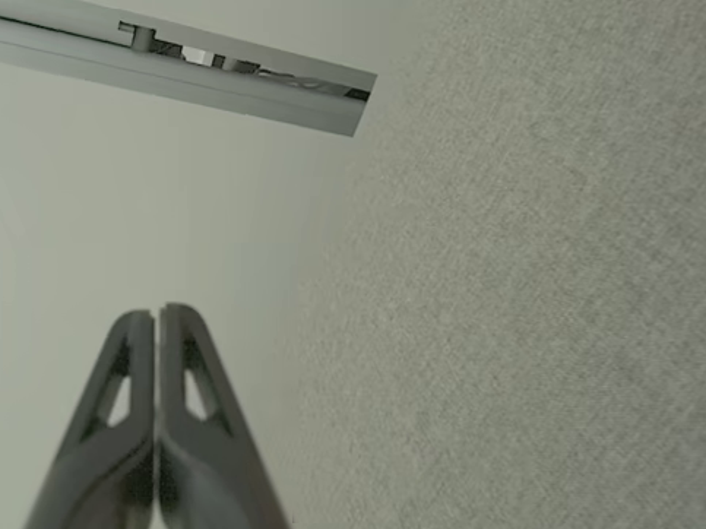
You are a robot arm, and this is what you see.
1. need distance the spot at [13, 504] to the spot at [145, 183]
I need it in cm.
Around 46.3 centimeters.
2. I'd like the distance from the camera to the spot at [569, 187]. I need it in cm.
Around 23.6 centimeters.
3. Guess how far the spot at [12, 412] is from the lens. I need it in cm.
Around 76.0 centimeters.
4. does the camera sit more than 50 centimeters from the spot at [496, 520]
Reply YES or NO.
NO.
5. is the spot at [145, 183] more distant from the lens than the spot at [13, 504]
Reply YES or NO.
NO.
